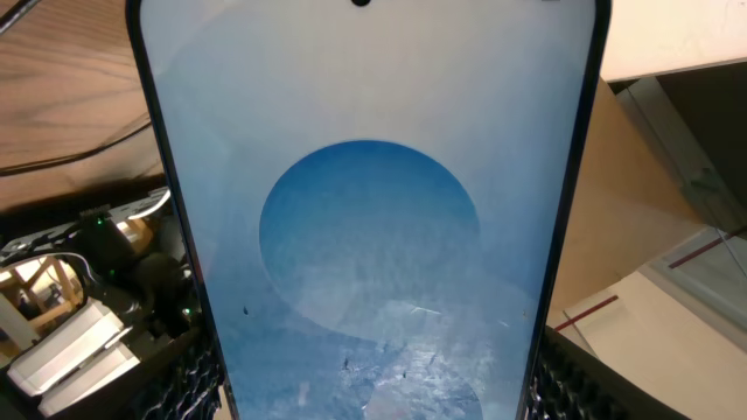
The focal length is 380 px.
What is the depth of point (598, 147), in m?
0.848
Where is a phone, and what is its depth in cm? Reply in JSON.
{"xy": [371, 123], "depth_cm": 6.9}
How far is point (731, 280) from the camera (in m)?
2.383
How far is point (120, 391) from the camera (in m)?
0.061
